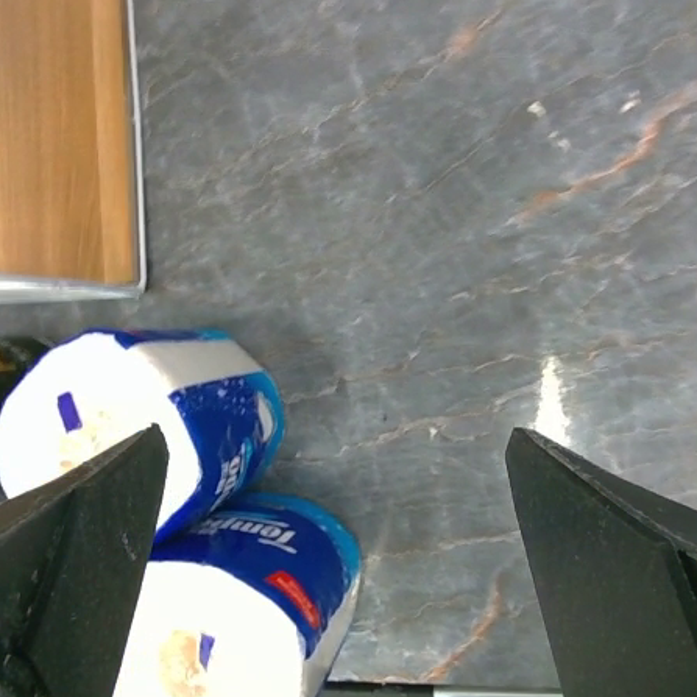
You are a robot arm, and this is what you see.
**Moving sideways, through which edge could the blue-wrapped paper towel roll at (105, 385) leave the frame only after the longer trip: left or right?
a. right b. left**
a

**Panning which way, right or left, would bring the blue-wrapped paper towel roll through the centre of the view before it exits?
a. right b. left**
b

